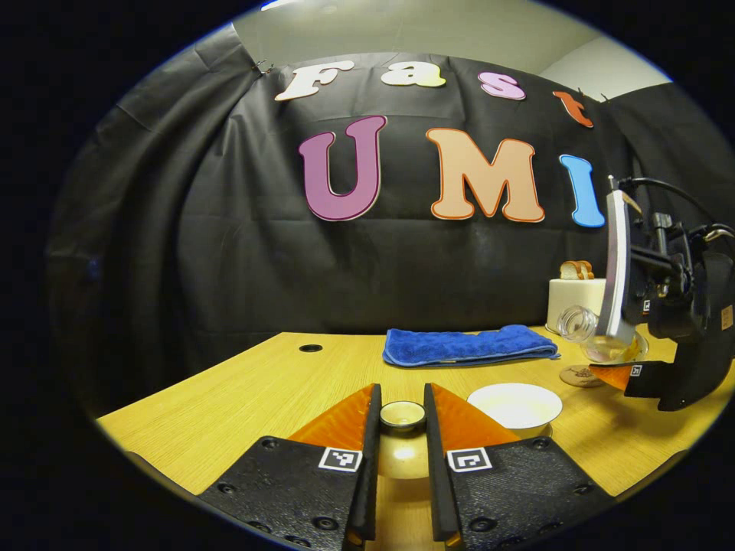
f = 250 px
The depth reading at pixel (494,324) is 0.579 metres.
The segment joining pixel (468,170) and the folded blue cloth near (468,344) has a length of 0.513 metres.
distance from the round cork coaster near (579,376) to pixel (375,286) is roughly 0.510 metres
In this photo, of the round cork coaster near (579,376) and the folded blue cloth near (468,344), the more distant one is the folded blue cloth.
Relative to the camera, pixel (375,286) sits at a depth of 0.630 metres.
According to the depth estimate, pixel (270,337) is 0.666 metres from the camera.
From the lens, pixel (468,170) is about 0.573 metres away.
